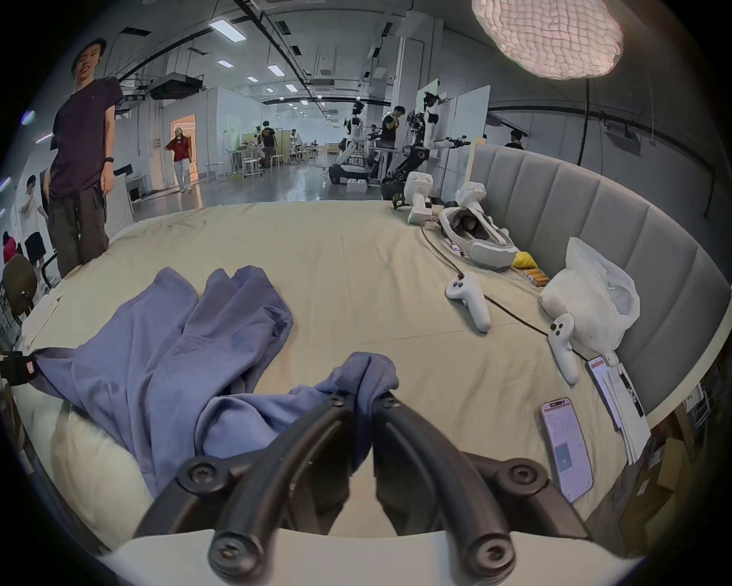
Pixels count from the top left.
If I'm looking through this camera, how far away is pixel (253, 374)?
23.1 cm
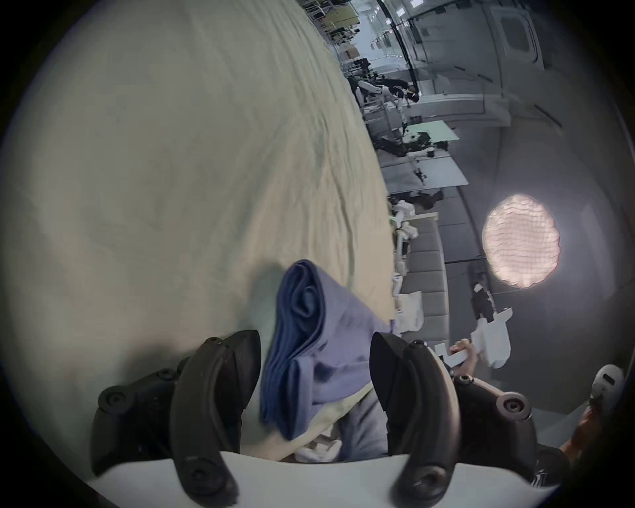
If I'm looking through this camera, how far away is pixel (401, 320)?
100.1 cm
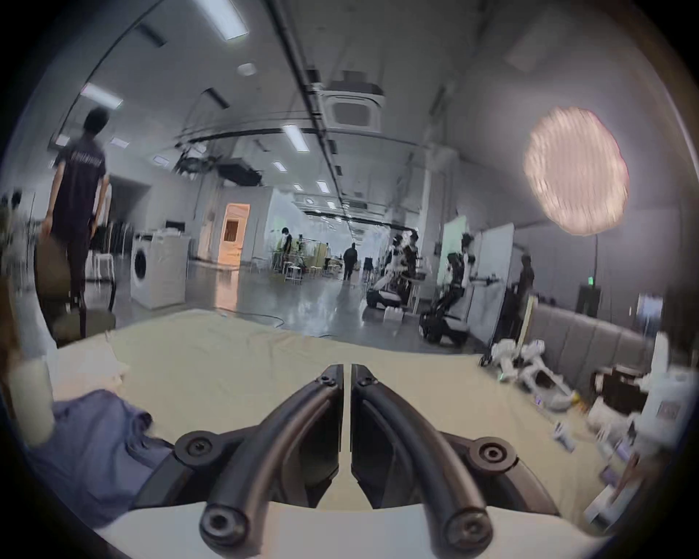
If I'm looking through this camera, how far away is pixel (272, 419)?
6.0 cm
